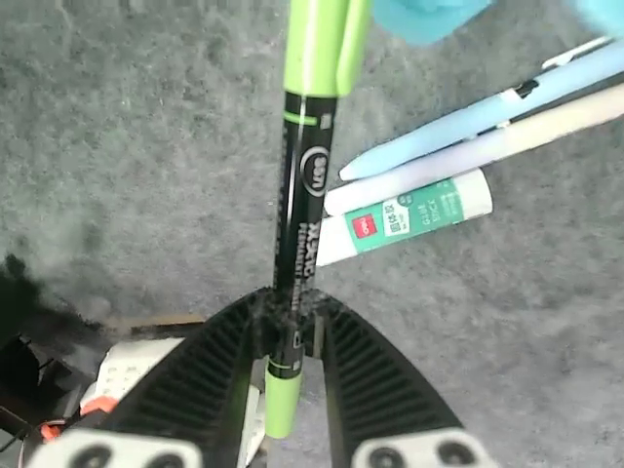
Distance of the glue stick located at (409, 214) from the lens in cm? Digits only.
18.2
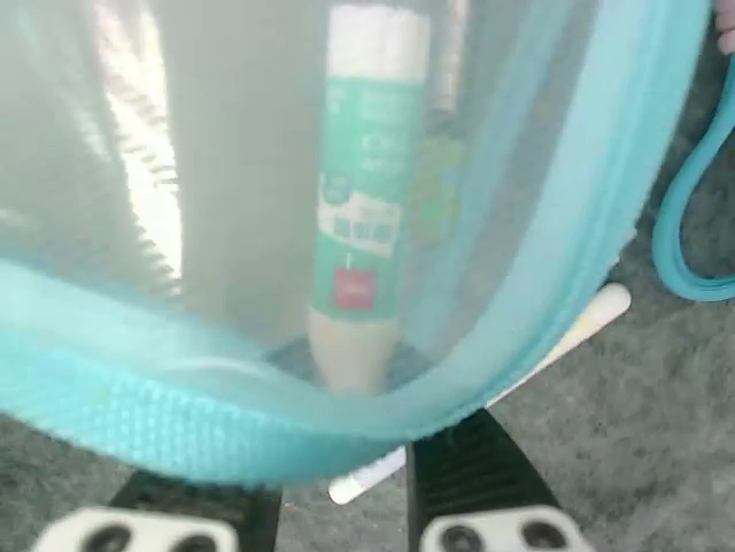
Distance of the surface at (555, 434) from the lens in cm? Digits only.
21.7
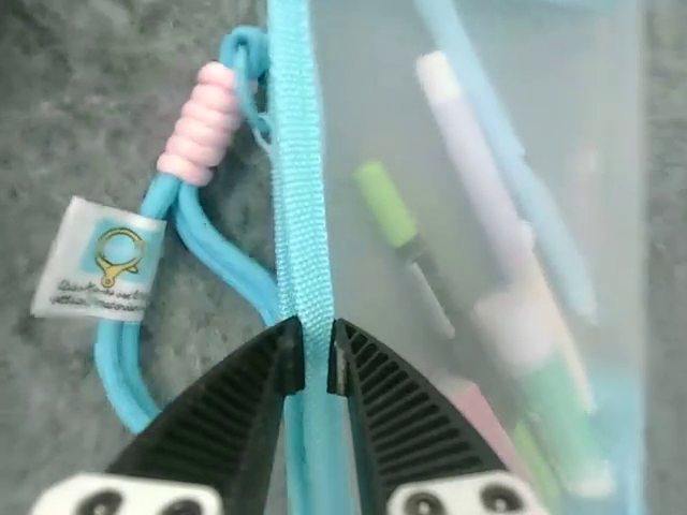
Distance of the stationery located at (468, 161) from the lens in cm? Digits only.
17.3
